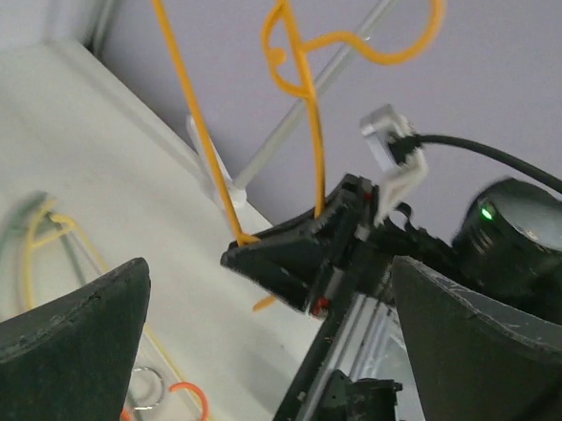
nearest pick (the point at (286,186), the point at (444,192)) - The point at (444,192).
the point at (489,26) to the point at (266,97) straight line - 0.363 metres.
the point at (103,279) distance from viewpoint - 0.119 metres.
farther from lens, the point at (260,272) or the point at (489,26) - The point at (489,26).
